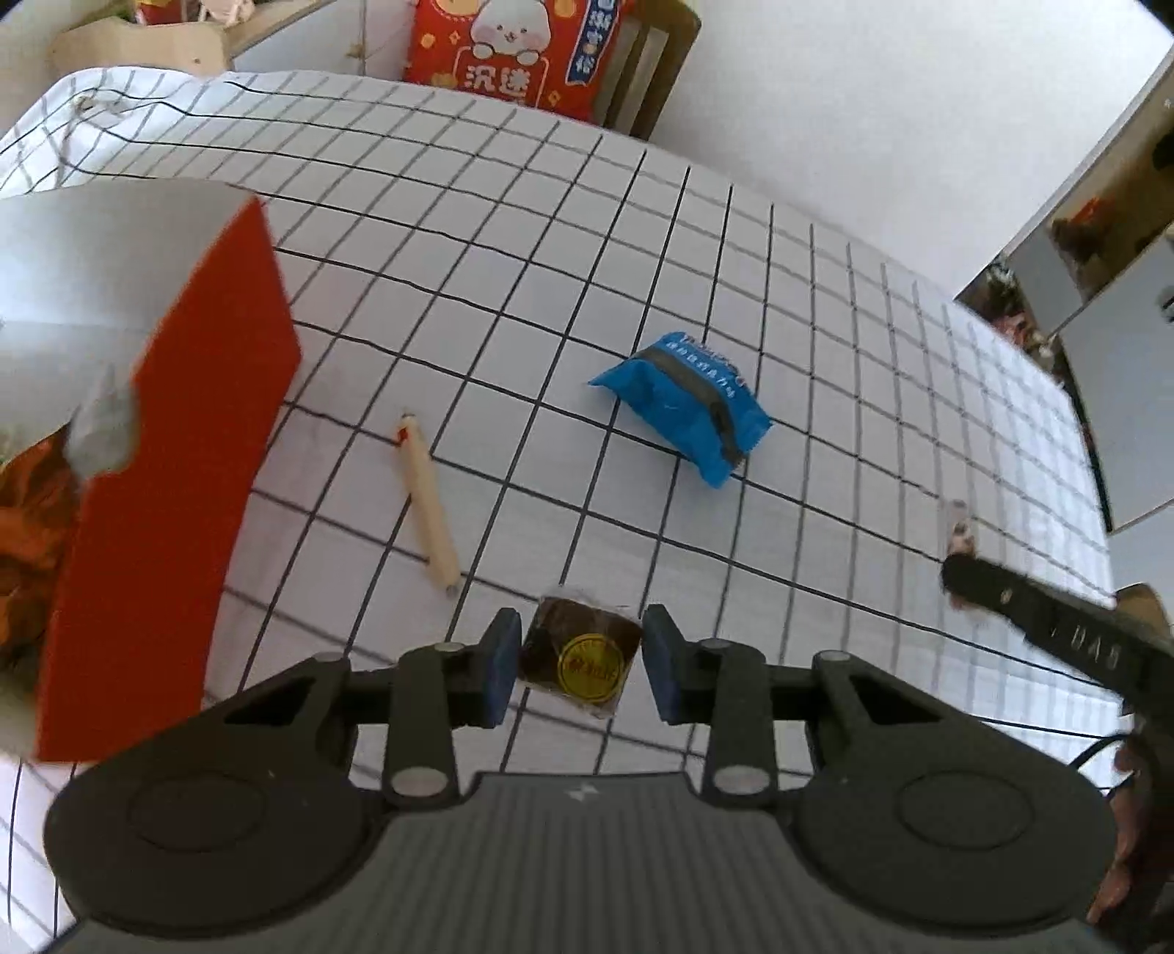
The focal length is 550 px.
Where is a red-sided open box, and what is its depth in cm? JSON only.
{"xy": [169, 469], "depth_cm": 14.6}
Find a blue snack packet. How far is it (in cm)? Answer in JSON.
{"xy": [683, 406], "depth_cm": 24.6}
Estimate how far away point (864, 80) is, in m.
0.682
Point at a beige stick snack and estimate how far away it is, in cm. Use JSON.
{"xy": [430, 505], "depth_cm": 22.8}
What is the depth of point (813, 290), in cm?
36.0
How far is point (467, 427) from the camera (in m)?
0.255
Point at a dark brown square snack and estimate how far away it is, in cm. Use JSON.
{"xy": [588, 639], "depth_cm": 13.8}
